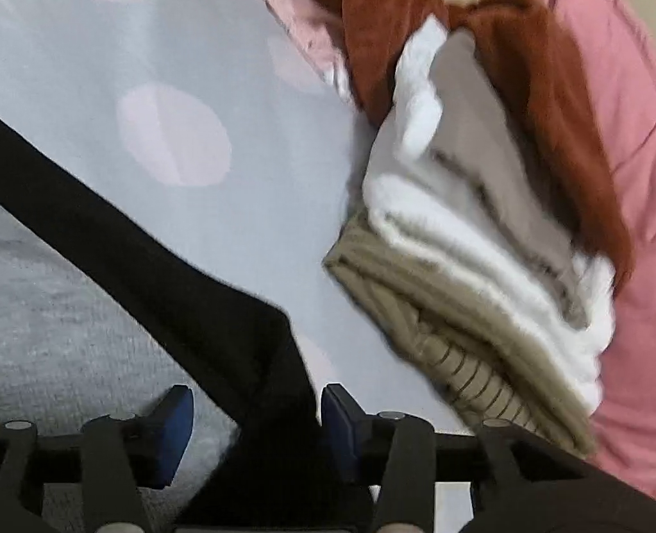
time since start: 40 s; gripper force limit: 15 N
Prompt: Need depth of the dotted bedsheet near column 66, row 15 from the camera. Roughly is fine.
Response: 21 cm.

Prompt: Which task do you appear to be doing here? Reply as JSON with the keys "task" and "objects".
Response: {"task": "handling or folding laundry", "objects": ["grey and black fabric", "stack of folded cloths"]}

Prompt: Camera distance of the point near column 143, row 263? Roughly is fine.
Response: 16 cm.

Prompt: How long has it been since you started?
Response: 40 s

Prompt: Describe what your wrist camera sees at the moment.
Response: A pile of folded clothes or cloths in white, grey-brown and olive lies on a pale sheet with large light spots, with a rust-coloured cloth draped at the top and pink fabric along the right. On the left is a grey garment or cloth with a wide black band. Black gripper fingers show along the bottom edge.

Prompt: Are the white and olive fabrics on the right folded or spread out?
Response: Folded and stacked

